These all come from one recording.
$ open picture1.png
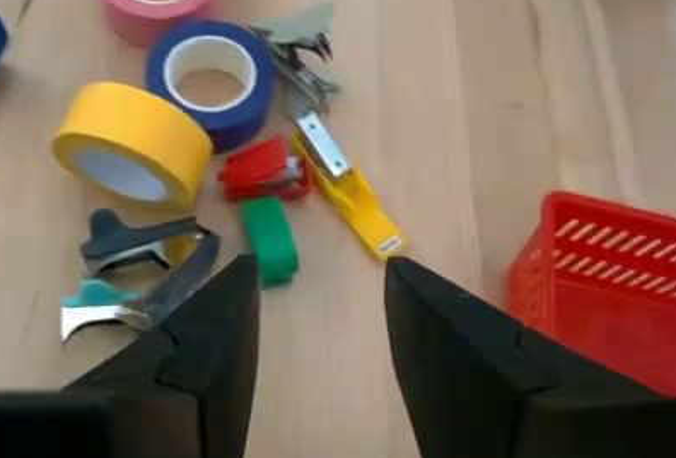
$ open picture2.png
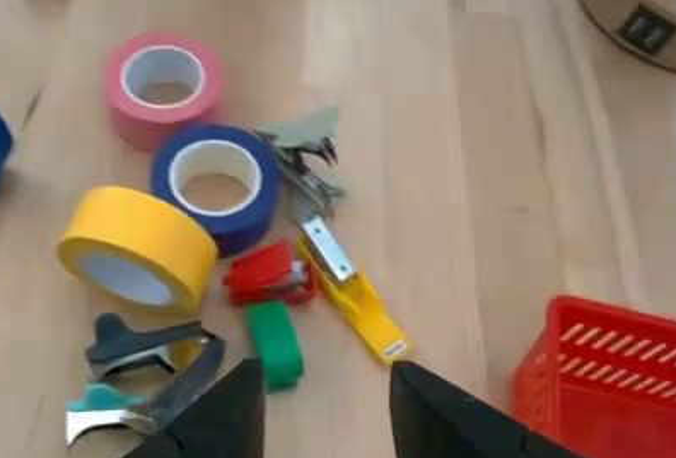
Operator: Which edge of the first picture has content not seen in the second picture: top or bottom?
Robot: bottom
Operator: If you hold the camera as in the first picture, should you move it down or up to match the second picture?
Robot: up
